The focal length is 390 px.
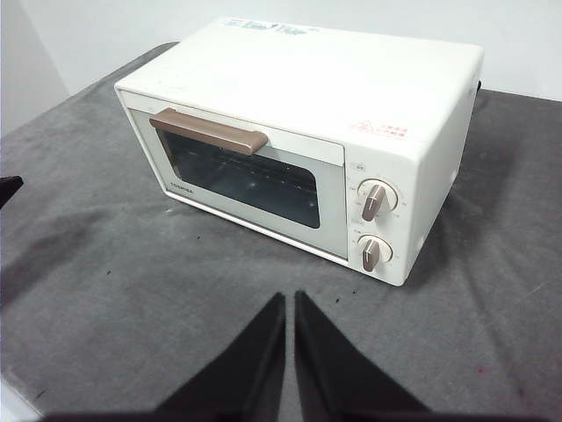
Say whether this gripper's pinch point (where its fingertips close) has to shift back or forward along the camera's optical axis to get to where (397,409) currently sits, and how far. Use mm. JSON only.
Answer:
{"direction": "back", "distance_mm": 57}

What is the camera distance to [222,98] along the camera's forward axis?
0.412 m

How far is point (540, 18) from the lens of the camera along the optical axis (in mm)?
617

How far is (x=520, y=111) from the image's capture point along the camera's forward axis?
0.673 m

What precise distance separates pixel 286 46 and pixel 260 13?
0.430 meters

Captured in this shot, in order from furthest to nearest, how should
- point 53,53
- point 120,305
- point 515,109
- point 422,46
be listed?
point 53,53 > point 515,109 > point 120,305 > point 422,46

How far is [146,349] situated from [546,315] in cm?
43.5

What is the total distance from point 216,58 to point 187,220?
23.3 centimetres

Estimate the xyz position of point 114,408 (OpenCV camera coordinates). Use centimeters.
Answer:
(-17.6, 20.1, 40.3)

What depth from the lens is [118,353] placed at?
44.6 centimetres

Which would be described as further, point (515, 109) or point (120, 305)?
point (515, 109)

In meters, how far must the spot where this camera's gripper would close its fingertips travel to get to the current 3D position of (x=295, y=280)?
0.369

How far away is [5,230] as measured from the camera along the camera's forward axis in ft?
2.005

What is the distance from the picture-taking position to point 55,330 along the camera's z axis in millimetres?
477

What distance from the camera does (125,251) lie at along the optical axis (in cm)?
55.5

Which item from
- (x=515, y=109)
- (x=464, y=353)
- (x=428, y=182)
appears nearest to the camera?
(x=428, y=182)

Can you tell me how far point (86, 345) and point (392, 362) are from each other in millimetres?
341

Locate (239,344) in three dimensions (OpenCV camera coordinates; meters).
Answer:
(-0.011, 0.030, 0.089)

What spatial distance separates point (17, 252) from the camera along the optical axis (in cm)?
57.6

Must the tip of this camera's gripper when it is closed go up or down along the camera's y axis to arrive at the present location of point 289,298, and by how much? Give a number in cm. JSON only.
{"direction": "down", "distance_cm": 7.6}

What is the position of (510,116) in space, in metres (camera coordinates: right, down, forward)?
(0.372, -0.156, 0.667)

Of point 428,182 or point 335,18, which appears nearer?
point 428,182

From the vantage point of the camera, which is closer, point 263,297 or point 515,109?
point 263,297

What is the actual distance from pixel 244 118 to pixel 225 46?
6.57 inches

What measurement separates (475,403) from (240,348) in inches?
14.50

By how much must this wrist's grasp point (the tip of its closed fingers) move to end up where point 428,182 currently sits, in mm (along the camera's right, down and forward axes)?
(127, -55, 240)

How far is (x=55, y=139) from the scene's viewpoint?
2.574ft
